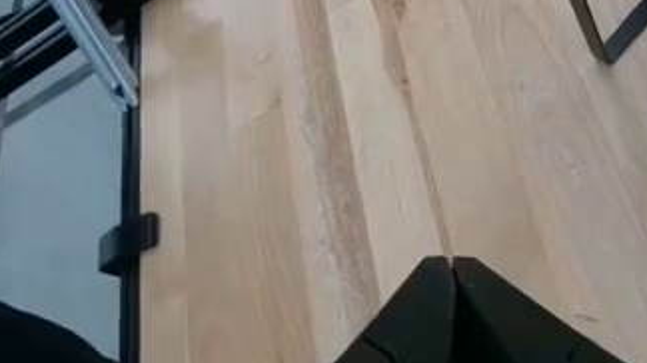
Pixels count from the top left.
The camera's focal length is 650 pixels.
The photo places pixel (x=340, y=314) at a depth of 36 cm.
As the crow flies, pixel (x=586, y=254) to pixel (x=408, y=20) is 19 cm.
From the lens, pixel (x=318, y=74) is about 44 cm away.
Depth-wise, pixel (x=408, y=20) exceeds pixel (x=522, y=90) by 6 cm.
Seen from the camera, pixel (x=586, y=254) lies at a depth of 30 cm.
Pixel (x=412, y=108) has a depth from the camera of 38 cm.
